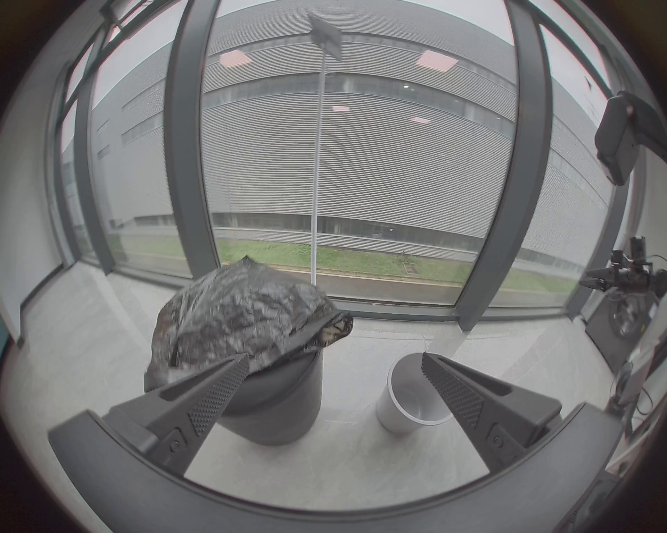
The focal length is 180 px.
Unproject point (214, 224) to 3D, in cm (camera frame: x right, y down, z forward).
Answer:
(-61.0, -22.3, 80.9)

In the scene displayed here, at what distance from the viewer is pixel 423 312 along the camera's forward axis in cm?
92.0

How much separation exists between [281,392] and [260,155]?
797 millimetres

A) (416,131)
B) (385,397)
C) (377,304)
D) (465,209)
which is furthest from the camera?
(377,304)

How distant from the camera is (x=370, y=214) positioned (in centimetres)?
73.5

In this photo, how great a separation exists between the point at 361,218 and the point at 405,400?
29.42 inches

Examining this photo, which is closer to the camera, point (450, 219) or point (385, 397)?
point (385, 397)

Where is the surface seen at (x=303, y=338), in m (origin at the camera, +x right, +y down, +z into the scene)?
(-0.046, 0.106, 0.260)

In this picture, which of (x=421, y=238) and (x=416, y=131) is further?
(x=421, y=238)

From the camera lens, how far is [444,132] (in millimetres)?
531

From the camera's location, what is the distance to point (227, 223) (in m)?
0.804

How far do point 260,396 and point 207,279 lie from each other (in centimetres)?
25.5

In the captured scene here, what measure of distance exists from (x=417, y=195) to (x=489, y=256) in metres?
0.481

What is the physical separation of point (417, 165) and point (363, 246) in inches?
16.26

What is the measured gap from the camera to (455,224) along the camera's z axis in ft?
2.337

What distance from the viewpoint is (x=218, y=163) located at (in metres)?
0.652

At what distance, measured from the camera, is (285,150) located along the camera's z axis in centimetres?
62.4

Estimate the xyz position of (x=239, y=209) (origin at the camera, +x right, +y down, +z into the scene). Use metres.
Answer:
(-0.444, -0.272, 0.764)

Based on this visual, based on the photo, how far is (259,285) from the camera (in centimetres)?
33.1

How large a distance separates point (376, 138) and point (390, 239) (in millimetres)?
427

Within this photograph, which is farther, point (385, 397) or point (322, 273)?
point (322, 273)

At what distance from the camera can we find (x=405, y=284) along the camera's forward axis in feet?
2.975

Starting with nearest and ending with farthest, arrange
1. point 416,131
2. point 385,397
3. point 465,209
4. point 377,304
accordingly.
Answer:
point 385,397
point 416,131
point 465,209
point 377,304
